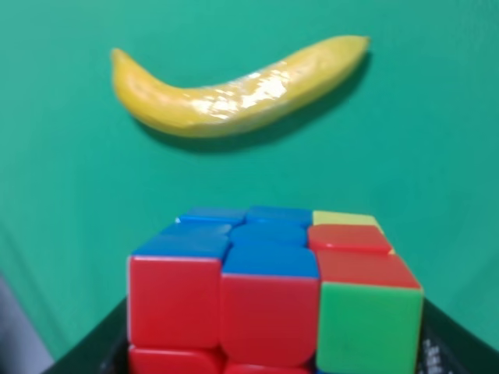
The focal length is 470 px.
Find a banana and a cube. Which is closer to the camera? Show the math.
Banana: pixel (248, 103), depth ≈ 28.0 cm
Cube: pixel (371, 295), depth ≈ 8.7 cm
Depths: 8.7 < 28.0
Closer to the camera: cube
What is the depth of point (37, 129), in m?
0.35
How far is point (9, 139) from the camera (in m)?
0.35
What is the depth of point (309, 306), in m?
0.09
